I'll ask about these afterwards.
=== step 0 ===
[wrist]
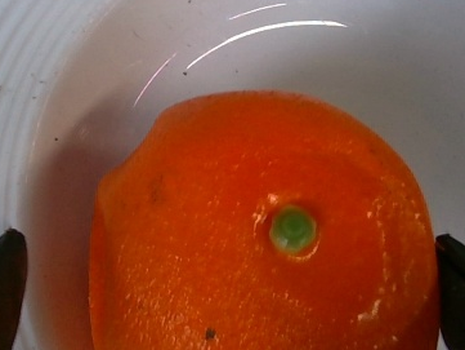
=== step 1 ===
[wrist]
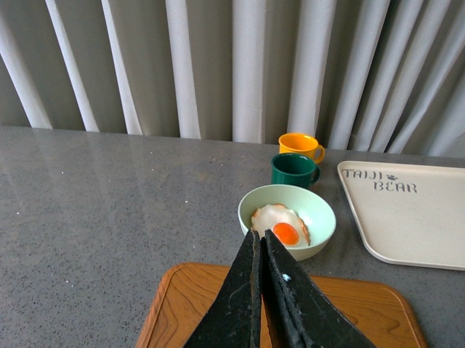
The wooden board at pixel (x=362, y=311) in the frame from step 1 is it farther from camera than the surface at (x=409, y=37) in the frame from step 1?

no

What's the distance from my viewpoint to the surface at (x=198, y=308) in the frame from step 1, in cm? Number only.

31.7

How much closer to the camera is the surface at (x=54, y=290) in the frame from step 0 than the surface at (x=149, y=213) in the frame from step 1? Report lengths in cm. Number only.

35.5

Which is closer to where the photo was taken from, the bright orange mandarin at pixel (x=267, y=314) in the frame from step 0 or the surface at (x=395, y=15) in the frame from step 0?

bright orange mandarin at pixel (x=267, y=314) in the frame from step 0

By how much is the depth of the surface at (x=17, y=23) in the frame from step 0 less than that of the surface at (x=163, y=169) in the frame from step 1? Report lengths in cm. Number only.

46.9

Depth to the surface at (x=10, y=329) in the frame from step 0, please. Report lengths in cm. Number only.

9.1

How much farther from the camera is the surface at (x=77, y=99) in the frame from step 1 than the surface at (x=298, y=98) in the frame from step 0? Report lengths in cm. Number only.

57.7

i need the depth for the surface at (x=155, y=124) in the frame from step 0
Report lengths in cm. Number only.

10.4

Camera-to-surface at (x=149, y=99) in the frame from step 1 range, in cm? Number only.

67.5

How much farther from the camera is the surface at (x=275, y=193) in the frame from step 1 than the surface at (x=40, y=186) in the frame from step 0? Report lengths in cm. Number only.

33.1

